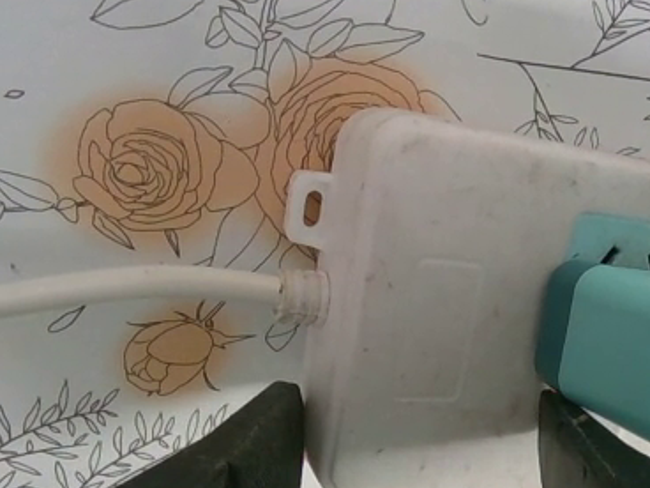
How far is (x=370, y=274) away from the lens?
0.419 ft

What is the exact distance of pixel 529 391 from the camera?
0.140 m

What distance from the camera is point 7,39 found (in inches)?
5.32

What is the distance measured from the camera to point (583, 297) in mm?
121

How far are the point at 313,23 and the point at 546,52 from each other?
55mm

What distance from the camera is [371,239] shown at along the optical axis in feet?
0.416

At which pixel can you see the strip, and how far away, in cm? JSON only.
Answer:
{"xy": [421, 278], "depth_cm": 12.9}

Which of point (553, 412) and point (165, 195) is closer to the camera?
point (553, 412)

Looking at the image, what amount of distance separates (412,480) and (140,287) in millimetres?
67

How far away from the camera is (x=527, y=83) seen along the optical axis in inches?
6.29

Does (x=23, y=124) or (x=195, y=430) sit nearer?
(x=23, y=124)

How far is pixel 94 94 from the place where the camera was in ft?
0.459

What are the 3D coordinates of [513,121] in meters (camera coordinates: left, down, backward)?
(-0.044, -0.029, -0.161)

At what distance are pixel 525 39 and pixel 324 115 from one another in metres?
0.050

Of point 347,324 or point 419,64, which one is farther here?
point 419,64

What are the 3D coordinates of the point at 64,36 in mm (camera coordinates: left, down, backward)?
(47, -37, -137)

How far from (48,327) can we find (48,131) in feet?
0.128

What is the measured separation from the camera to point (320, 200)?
0.492 feet
